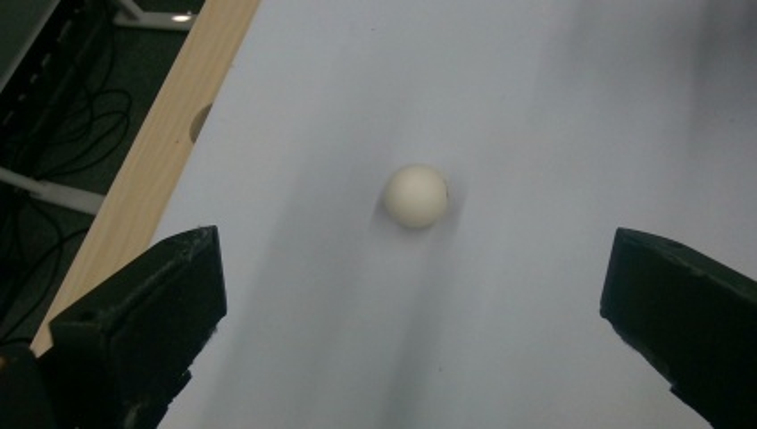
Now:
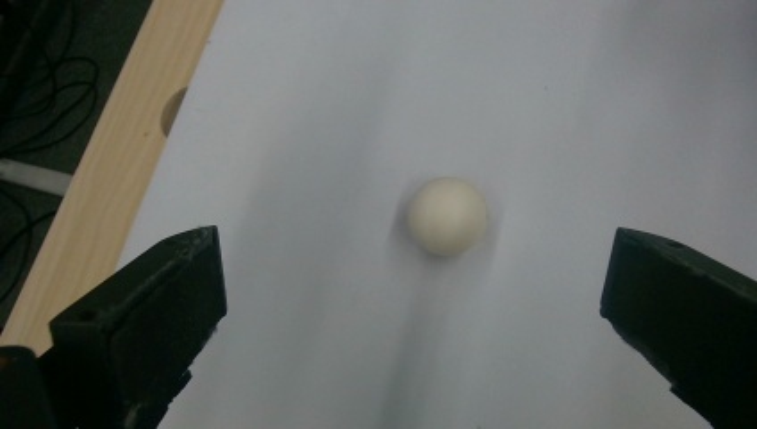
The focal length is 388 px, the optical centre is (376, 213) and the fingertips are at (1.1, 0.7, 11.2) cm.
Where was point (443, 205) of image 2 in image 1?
[411, 185]
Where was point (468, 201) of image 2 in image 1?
[433, 183]
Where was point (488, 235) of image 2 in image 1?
[450, 210]
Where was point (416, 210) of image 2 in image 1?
[391, 192]
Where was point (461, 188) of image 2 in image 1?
[428, 173]
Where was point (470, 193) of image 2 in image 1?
[434, 177]
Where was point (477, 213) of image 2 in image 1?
[440, 192]
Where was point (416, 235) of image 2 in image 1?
[392, 212]
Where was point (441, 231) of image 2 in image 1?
[410, 205]
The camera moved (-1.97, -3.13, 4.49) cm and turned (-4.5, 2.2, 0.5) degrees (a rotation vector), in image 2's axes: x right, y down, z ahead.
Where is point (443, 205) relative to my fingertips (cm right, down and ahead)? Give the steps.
Same point in image 1: (411, 185)
Lens distortion: small
With the camera's turn undone = (411, 185) rotated by (4.5, -2.2, -0.5) degrees = (396, 154)
Disparity in y = 154 - 205 = -51 px
Pixels from centre = 154 - 213 = -59 px
Depth = (focal length × move down - pixels from centre × move ahead) / disparity = (388 × (-3.13) - (-59) × 4.49) / (-51) = (-1214.44 - (-264.91)) / (-51) = -949.53 / (-51) = 18.6 cm
Right of the camera = (x - centre x) × depth / focal length = (443 - 376) × 18.6 / 388 = 3.2 cm
Down from the camera = (y - centre y) × depth / focal length = (205 - 213) × 18.6 / 388 = -0.4 cm
From the fingertips = (right, down, depth) - fingertips = (3.2, -0.4, 18.6) - (1.1, 0.7, 11.2) = (2.1, -1.1, 7.4) cm
If I closed now, would that point be between the fingertips? no
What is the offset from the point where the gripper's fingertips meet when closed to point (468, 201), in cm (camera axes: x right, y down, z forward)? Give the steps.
Same point in image 1: (433, 183)
Lens distortion: small
With the camera's turn undone = (433, 183) rotated by (4.5, -2.2, -0.5) degrees = (418, 152)
Disparity in x = 418 - 468 = -50 px
Pixels from centre = 418 - 376 = 42 px
Depth = (focal length × move right - pixels from centre × move ahead) / disparity = (388 × (-1.97) - 42 × 4.49) / (-50) = (-764.36 - 188.58) / (-50) = -952.94 / (-50) = 19.1 cm
Right of the camera = (x - centre x) × depth / focal length = (468 - 376) × 19.1 / 388 = 4.5 cm
Down from the camera = (y - centre y) × depth / focal length = (201 - 213) × 19.1 / 388 = -0.6 cm
From the fingertips = (right, down, depth) - fingertips = (4.5, -0.6, 19.1) - (1.1, 0.7, 11.2) = (3.4, -1.3, 7.9) cm
If I closed now, would that point be between the fingertips? no
